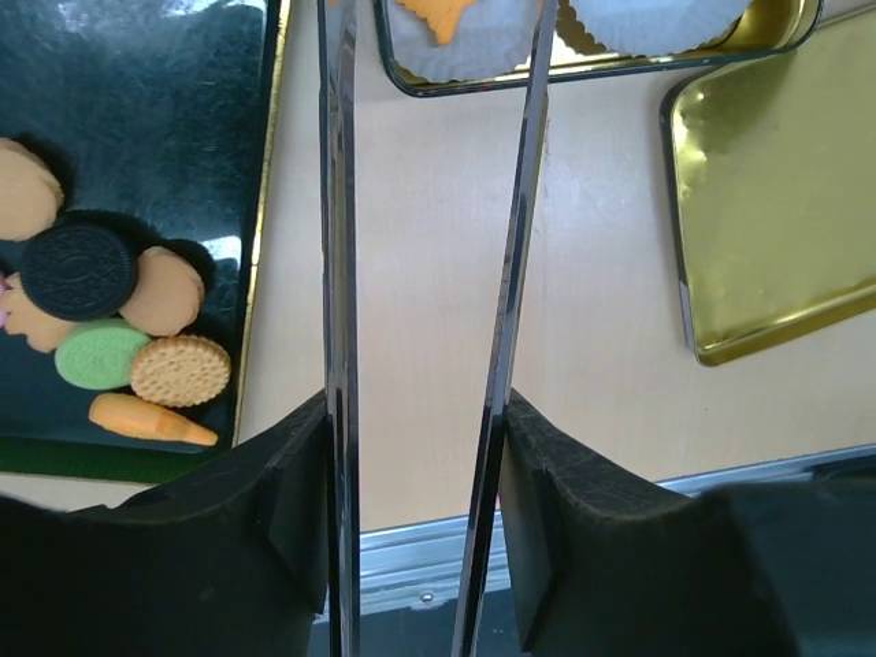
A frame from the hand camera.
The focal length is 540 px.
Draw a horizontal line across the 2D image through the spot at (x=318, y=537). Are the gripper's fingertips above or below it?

Above.

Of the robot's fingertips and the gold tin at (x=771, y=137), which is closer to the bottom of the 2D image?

The robot's fingertips.

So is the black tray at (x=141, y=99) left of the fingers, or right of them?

Left.

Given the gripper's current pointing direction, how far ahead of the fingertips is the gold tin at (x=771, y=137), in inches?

7.0 in.

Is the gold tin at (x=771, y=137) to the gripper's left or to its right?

Right.

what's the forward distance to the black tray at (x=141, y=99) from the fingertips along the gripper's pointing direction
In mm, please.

144 mm.

